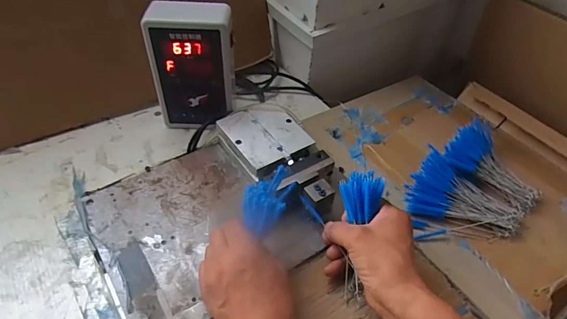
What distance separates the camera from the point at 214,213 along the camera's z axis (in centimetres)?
48.6

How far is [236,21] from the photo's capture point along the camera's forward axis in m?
0.69

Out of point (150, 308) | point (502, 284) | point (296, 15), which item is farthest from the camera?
point (296, 15)

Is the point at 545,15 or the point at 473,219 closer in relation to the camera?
the point at 473,219

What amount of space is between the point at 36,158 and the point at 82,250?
0.19 meters

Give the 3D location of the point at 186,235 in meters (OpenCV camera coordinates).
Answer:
(-0.116, 0.090, 0.462)

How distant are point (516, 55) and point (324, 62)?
348mm

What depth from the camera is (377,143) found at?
1.964 ft

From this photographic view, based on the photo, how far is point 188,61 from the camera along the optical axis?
0.53 meters

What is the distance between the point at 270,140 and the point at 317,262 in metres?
0.17

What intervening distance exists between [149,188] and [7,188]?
191 millimetres

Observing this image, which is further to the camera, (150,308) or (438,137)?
(438,137)

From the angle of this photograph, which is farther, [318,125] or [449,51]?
[449,51]

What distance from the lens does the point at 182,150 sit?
573 millimetres

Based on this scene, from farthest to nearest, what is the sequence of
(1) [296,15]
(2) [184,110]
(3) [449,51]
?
(3) [449,51] → (1) [296,15] → (2) [184,110]

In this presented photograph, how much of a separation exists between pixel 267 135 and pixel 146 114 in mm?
226

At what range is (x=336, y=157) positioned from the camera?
567 mm

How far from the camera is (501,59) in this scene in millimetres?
718

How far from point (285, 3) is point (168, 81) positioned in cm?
25.9

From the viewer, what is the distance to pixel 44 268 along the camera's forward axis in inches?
17.26

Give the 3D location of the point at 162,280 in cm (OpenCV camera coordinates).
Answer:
(-13.3, 13.2, 42.3)

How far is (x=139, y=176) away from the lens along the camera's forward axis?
0.53m

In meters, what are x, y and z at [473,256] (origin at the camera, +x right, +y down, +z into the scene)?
(0.230, 0.118, 0.468)
